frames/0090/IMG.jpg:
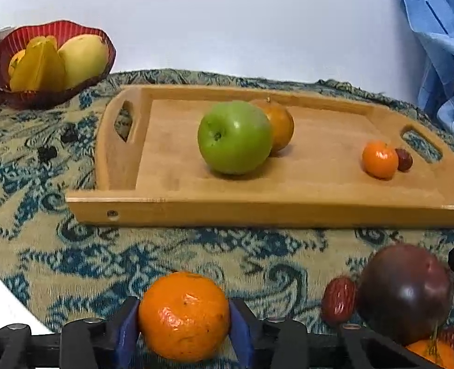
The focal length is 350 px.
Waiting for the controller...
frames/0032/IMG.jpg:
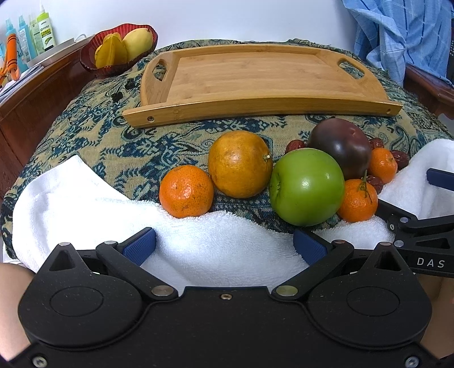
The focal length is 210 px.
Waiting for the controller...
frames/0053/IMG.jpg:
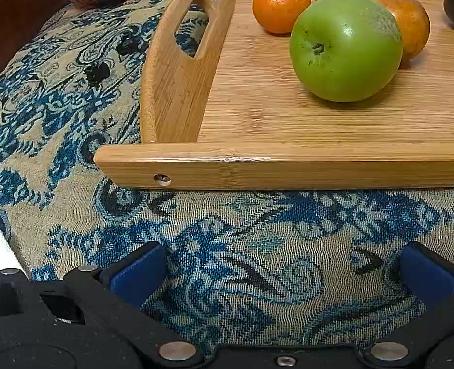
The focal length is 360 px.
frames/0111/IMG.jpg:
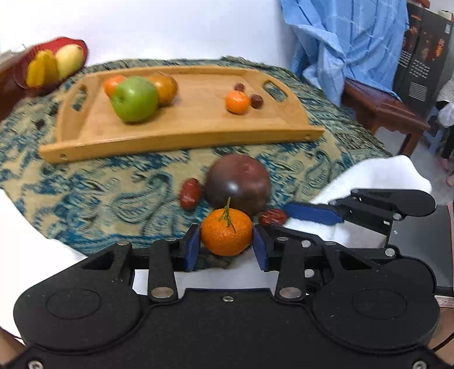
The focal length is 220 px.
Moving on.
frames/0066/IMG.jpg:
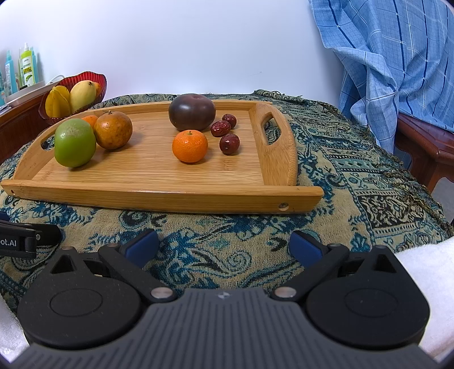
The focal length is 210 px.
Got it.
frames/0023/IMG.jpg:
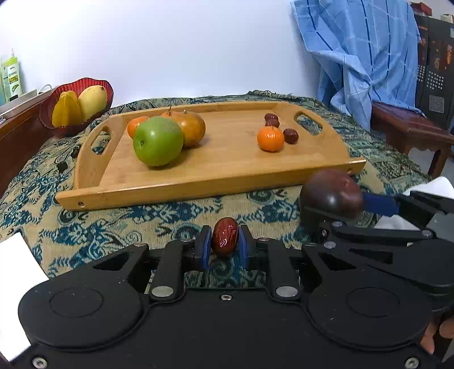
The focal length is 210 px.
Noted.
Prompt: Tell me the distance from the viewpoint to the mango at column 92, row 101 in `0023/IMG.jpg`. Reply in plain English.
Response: The mango at column 92, row 101 in `0023/IMG.jpg` sits about 0.399 m away.

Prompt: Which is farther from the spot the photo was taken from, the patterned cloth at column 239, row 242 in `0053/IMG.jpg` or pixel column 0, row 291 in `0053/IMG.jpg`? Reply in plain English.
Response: The farther one is the patterned cloth at column 239, row 242 in `0053/IMG.jpg`.

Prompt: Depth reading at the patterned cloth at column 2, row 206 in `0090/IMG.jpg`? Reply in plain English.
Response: It's 0.243 m away.

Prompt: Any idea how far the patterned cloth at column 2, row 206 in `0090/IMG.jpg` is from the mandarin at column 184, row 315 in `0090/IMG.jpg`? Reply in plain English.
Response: Approximately 0.209 m.

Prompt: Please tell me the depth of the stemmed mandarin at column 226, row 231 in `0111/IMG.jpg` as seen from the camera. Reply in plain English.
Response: Maybe 0.137 m.

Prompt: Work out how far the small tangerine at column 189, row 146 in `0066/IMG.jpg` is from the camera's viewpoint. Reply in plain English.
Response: It's 0.207 m away.

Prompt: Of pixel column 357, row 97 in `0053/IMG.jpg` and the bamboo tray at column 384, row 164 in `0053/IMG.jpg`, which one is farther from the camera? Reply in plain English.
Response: Pixel column 357, row 97 in `0053/IMG.jpg` is deeper.

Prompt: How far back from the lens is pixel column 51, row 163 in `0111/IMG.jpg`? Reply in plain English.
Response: Its depth is about 0.203 m.

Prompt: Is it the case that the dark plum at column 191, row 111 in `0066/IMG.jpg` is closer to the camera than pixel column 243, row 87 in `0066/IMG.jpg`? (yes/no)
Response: Yes.

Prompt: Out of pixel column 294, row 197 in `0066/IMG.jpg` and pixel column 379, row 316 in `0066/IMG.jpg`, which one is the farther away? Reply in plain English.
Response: Pixel column 294, row 197 in `0066/IMG.jpg`.

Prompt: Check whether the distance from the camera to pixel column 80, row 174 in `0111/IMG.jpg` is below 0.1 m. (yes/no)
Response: No.

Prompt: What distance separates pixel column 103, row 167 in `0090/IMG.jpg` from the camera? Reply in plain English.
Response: 0.238 m.

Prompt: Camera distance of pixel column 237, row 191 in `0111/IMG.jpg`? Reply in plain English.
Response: It's roughly 0.184 m from the lens.

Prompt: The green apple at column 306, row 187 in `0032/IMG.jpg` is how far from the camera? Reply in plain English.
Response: Somewhere near 0.128 m.

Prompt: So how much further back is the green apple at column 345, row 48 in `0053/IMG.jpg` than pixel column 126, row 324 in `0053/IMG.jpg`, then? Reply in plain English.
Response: The green apple at column 345, row 48 in `0053/IMG.jpg` sits 0.081 m further back.

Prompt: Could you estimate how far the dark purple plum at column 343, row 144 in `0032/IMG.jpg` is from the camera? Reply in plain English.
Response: It's about 0.157 m away.

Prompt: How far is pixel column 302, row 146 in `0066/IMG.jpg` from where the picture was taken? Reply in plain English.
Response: Its depth is about 0.272 m.

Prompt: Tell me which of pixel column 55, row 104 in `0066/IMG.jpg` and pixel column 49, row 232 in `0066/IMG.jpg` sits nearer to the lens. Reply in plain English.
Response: I'd say pixel column 49, row 232 in `0066/IMG.jpg`.

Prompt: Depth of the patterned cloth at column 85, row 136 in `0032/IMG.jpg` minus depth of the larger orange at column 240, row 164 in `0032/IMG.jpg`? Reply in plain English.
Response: Something like 0.095 m.

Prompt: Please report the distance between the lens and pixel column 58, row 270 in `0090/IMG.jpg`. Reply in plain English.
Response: I'd say 0.195 m.

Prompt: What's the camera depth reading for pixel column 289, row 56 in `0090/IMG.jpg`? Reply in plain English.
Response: Its depth is about 0.758 m.

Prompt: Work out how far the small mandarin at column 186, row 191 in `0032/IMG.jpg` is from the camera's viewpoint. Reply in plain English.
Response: 0.146 m, roughly.

